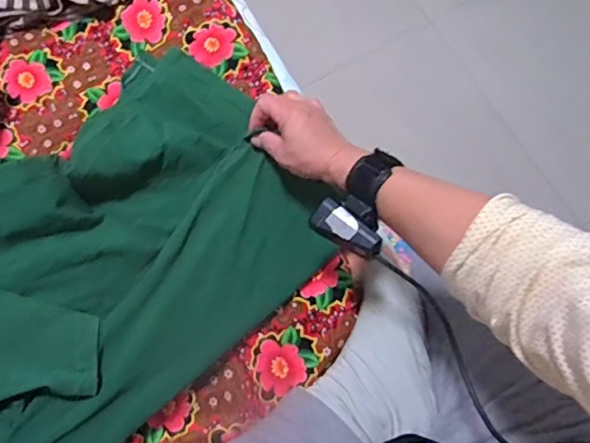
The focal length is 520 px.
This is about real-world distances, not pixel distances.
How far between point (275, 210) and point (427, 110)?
44.30 inches

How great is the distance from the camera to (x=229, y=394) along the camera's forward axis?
0.566 metres

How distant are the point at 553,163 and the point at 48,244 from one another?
1.282 meters

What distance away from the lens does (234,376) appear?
56.7 cm

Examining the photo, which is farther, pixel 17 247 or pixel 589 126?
pixel 589 126

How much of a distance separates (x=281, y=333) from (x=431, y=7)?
3.404 ft

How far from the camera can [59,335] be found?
0.516m

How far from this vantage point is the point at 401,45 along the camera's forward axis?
1.487 m

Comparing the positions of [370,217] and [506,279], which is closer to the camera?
[506,279]

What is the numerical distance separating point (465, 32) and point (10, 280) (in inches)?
46.52

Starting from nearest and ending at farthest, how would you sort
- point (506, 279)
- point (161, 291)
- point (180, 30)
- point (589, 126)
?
point (506, 279)
point (161, 291)
point (180, 30)
point (589, 126)

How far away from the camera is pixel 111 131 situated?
0.570m

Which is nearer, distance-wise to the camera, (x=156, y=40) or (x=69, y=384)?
(x=69, y=384)

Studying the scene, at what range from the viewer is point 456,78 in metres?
1.399

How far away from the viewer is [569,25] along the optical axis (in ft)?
4.260

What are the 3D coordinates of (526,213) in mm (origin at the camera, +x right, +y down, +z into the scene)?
(167, -5, 407)

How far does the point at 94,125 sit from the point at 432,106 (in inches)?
46.11

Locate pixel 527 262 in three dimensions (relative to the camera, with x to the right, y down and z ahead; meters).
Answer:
(0.160, 0.029, 0.386)

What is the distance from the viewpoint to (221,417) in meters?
0.564

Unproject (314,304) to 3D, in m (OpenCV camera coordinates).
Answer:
(0.020, 0.094, 0.591)

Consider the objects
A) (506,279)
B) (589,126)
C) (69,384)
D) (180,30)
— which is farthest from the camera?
(589,126)

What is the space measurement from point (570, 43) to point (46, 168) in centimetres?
122.7

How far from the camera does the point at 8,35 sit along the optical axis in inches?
24.85
